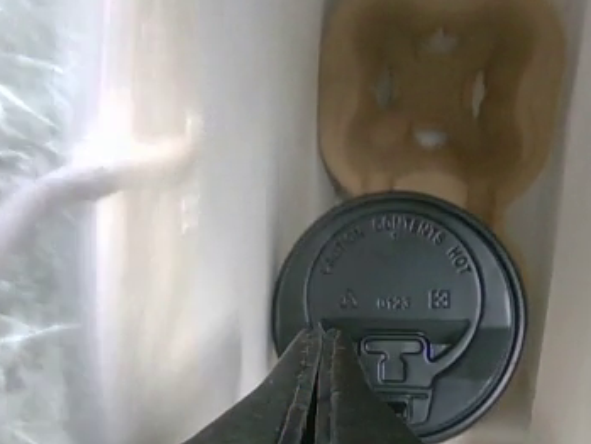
The camera sees the point at <63, 156> at a depth of thirty-two centimetres.
The camera sees the point at <2, 75> at a depth of thirty-one centimetres.
The camera sees the point at <21, 380> at a depth of thirty-two centimetres.
